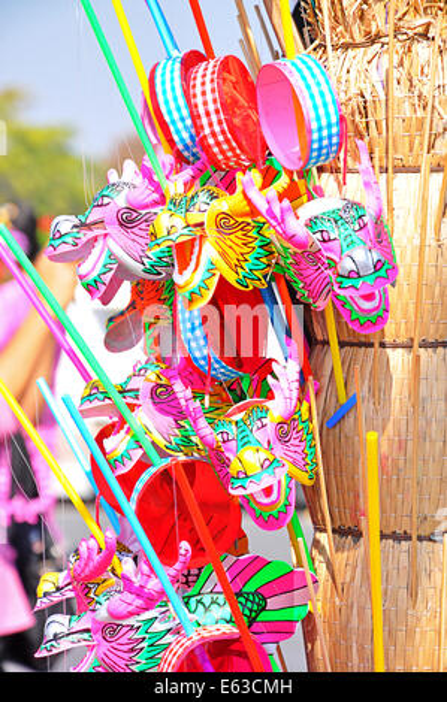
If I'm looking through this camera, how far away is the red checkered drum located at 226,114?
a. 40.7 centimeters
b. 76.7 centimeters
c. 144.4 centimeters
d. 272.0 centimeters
c
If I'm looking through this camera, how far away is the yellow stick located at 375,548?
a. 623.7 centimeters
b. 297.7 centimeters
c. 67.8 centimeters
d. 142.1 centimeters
d
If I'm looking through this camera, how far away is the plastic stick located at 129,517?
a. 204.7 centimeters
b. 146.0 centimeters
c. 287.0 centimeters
b
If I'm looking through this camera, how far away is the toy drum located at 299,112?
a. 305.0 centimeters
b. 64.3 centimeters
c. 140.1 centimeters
c
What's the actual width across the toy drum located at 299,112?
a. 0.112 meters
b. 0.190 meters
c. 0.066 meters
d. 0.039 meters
a
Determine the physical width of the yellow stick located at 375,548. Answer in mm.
9 millimeters
